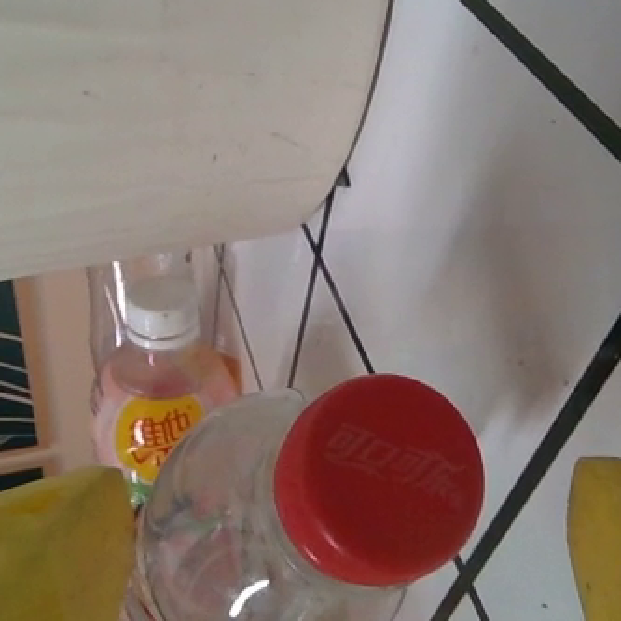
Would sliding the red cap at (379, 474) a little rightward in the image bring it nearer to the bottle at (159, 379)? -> no
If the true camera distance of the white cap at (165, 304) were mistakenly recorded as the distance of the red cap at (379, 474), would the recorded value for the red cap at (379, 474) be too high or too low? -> too high
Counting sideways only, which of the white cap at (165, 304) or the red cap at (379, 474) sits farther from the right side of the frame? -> the white cap
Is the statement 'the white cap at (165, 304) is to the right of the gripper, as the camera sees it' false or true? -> false
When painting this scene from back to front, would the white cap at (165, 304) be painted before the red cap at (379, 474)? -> yes
